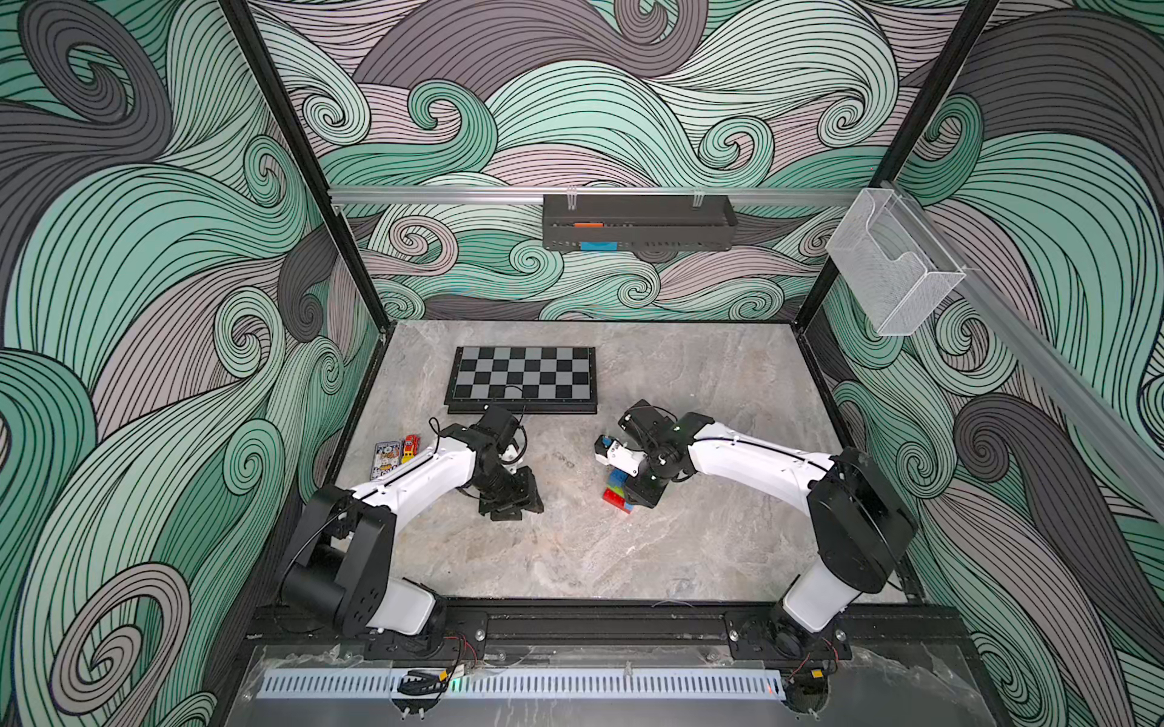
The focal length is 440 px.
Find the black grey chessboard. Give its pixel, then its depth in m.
(547, 380), 1.057 m
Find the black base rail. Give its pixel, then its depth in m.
(905, 624), 0.777 m
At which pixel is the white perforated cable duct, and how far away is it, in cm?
(460, 682), 71.0 cm
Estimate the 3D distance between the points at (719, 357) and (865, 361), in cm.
32.2
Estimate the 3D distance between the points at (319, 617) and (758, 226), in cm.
109.1
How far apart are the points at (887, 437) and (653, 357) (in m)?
0.542
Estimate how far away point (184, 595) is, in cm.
63.5
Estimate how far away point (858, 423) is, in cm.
104.2
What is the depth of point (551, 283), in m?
1.186
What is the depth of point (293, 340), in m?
0.886
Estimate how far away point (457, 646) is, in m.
0.735
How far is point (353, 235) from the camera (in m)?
1.067
